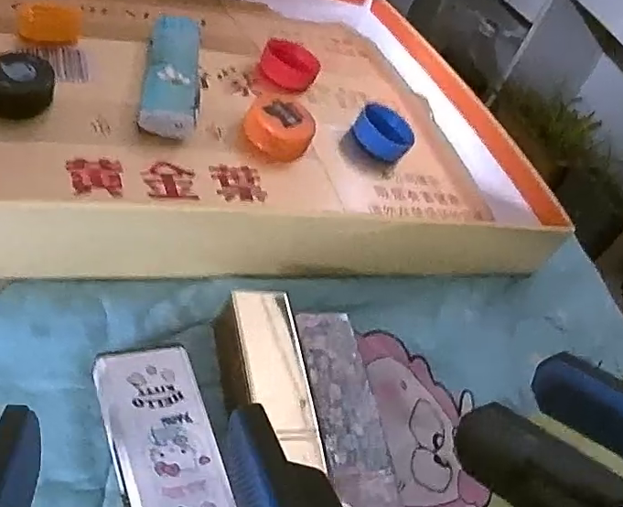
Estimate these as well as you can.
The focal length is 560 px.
proximity winner the surface at (x=42, y=253) vs the surface at (x=416, y=129): the surface at (x=42, y=253)
proximity winner the surface at (x=595, y=410) vs the surface at (x=37, y=158): the surface at (x=595, y=410)
proximity winner the surface at (x=603, y=264) vs the surface at (x=82, y=211): the surface at (x=82, y=211)
Distance (the surface at (x=42, y=253), the surface at (x=595, y=410)): 161 mm
measured depth of the surface at (x=114, y=396): 128 mm
